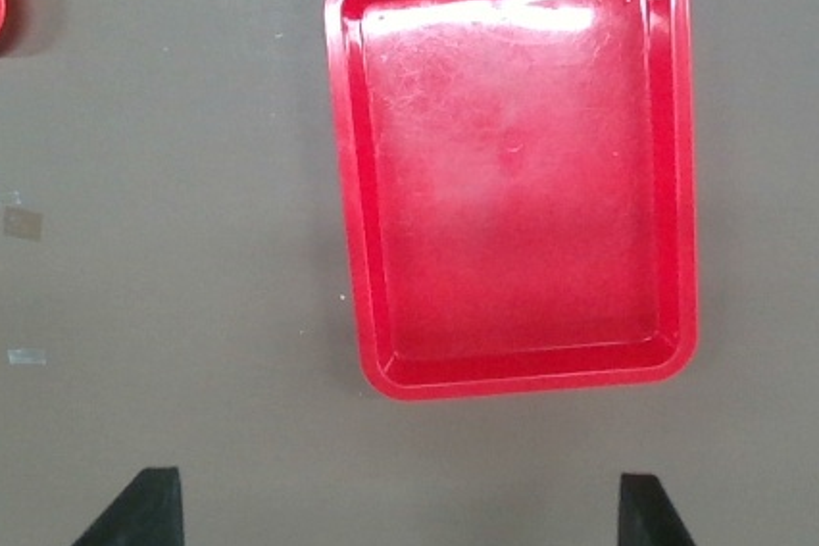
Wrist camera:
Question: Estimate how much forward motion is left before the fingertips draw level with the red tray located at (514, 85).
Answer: 42.5 centimetres.

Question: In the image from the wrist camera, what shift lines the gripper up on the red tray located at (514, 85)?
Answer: 5.9 centimetres to the right; 11.3 centimetres up.

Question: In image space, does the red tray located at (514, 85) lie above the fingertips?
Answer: Yes.

